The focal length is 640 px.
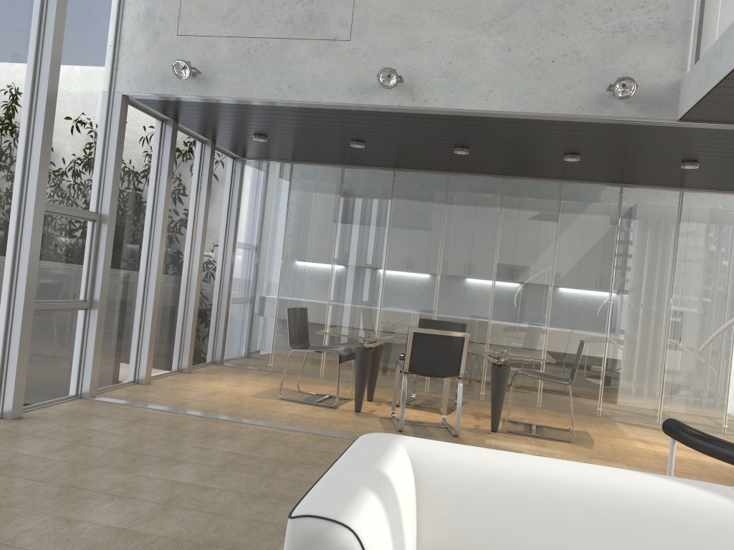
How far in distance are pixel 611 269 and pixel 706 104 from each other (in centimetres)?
329

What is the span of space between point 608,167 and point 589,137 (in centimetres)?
125

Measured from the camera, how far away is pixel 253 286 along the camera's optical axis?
8.19 meters

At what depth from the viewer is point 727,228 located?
280 inches

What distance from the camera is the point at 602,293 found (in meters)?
7.35

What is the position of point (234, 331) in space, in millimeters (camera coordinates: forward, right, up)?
(8235, -1723, -729)

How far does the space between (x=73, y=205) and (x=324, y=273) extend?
11.2ft

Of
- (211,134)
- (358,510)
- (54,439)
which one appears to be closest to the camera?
(358,510)

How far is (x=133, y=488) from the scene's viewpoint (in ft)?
11.5

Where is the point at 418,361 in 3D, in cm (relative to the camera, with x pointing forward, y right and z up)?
(555, 45, -75)

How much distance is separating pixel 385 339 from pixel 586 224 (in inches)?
117

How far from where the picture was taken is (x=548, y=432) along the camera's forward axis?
6.15 meters

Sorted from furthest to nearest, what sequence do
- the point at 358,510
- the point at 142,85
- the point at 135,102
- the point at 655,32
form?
the point at 135,102 → the point at 142,85 → the point at 655,32 → the point at 358,510

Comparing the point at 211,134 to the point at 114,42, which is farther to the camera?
the point at 211,134

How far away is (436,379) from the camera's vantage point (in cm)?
773

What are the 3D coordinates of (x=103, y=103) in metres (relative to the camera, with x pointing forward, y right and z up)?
(5.51, -2.28, 1.49)

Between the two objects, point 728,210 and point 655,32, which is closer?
point 655,32

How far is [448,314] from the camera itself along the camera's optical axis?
7.72 metres

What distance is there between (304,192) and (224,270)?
4.77 feet

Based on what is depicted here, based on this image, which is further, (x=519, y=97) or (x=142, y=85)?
(x=142, y=85)

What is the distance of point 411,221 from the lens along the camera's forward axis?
308 inches

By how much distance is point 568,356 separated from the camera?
7.42 metres

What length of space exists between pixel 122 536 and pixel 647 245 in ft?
20.8
